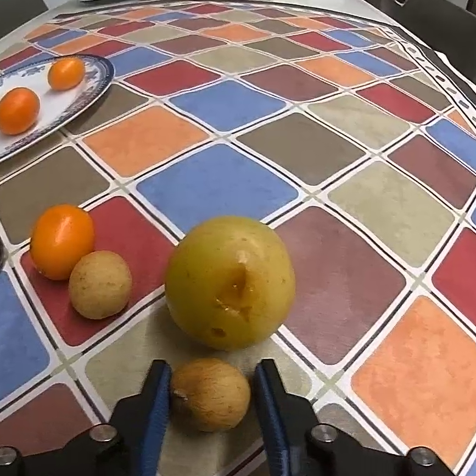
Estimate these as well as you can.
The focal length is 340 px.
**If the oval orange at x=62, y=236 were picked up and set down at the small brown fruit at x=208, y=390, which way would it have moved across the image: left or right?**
right

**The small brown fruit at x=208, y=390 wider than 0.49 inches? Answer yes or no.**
yes

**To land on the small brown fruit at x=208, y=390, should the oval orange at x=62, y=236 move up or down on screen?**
down

